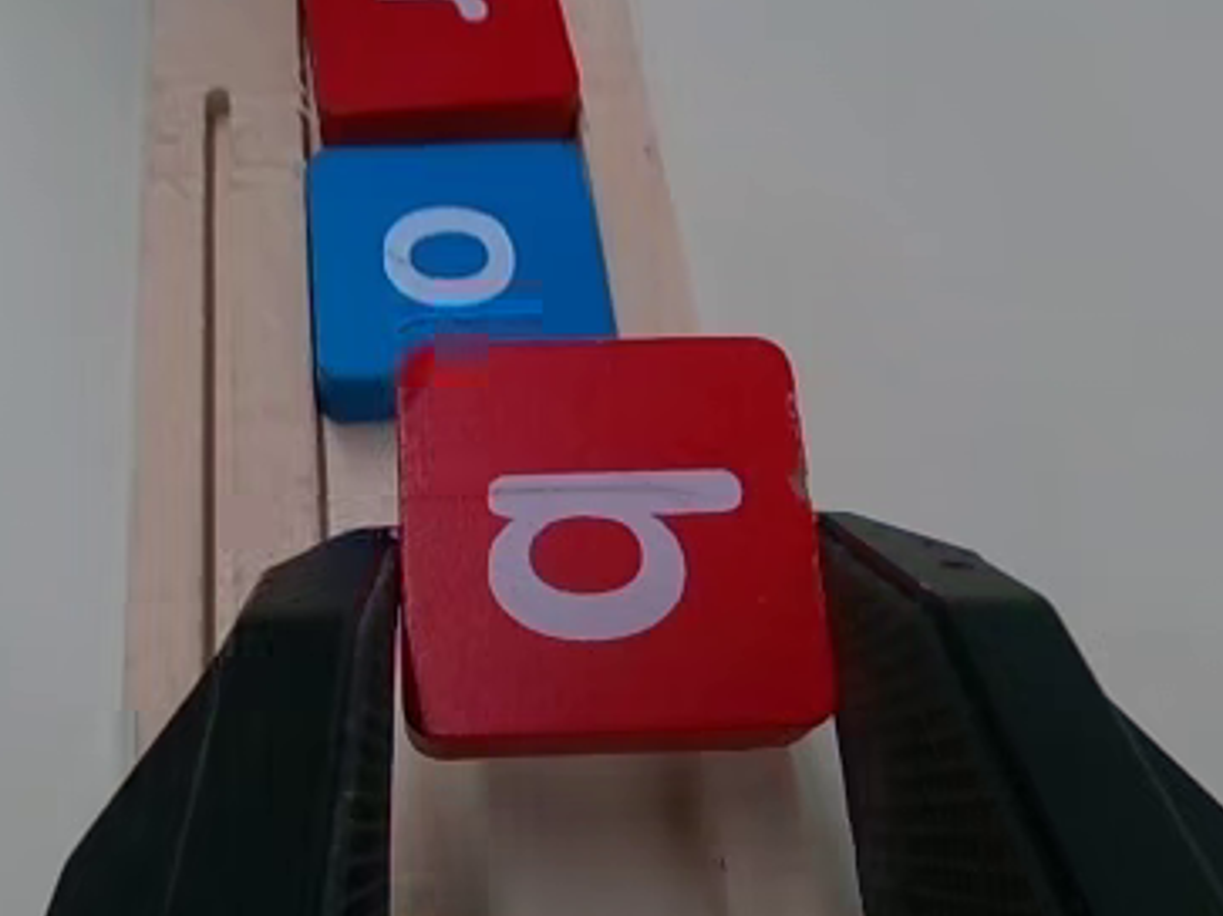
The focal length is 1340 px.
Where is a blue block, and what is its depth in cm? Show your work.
Pixel: (439, 237)
Edges: (311, 286), (604, 272)
Span in the image = sqrt((604 - 311)**2 + (286 - 272)**2) = 293 px
Physical span ~ 3.1 cm
Distance from the camera = focal length * physical span / span in the image = 1340 * 3.1 / 293 = 14.2 cm
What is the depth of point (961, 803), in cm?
7.2
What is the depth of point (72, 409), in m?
0.147
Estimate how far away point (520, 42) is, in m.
0.158
